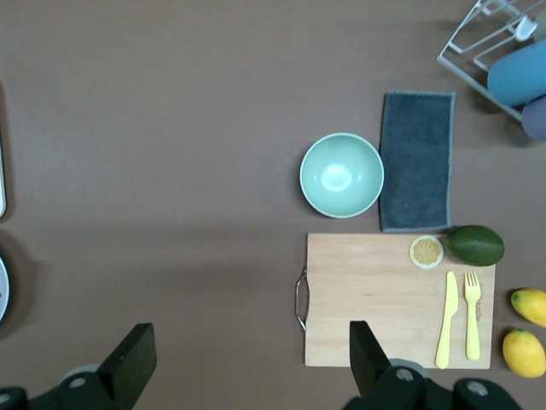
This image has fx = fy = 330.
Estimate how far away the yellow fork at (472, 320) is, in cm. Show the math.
Real size ≈ 15.5 cm
Opposite edges: (472, 272), (472, 360)
Size in pixels = 360 − 272 = 88 px
Depth = focal length × real size ÷ size in pixels = 330 × 15.5 ÷ 88 = 58.1 cm
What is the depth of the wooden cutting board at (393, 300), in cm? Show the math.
Real size ≈ 32.3 cm
Opposite edges: (309, 299), (492, 302)
Size in pixels = √((492 − 309)² + (302 − 299)²) = 183 px
Depth = focal length × real size ÷ size in pixels = 330 × 32.3 ÷ 183 = 58.2 cm
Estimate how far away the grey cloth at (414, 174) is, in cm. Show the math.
Real size ≈ 24.0 cm
Opposite edges: (413, 230), (418, 91)
Size in pixels = √((418 − 413)² + (230 − 91)²) = 139 px
Depth = focal length × real size ÷ size in pixels = 330 × 24.0 ÷ 139 = 57.0 cm
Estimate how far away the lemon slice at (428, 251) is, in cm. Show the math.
Real size ≈ 5.8 cm
Opposite edges: (409, 251), (443, 251)
Size in pixels = 443 − 409 = 34 px
Depth = focal length × real size ÷ size in pixels = 330 × 5.8 ÷ 34 = 56.3 cm
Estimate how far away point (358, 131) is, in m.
0.57
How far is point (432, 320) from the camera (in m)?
0.58
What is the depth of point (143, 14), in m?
0.56
